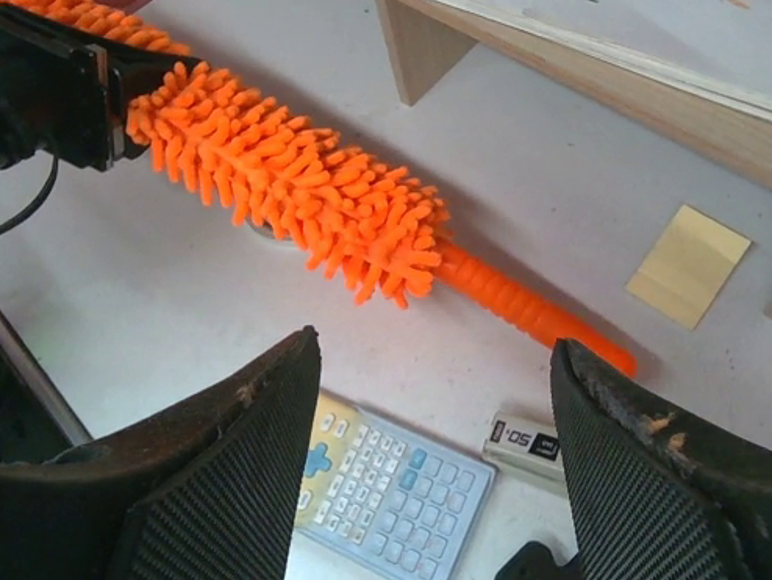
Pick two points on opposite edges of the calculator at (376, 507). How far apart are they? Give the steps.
Actual span: about 8.0 cm
Opposite edges: (355, 559), (410, 429)
Span in pixels = sqrt((410 - 355)^2 + (559 - 429)^2) = 141 px
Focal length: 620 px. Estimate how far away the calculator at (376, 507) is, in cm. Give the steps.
Depth = focal length * actual span / span in pixels = 620 * 8.0 / 141 = 35.2 cm
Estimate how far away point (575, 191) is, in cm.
46.1
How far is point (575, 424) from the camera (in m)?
0.118
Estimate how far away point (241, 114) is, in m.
0.391
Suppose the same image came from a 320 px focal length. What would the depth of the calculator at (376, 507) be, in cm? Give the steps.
Depth = focal length * actual span / span in pixels = 320 * 8.0 / 141 = 18.2 cm
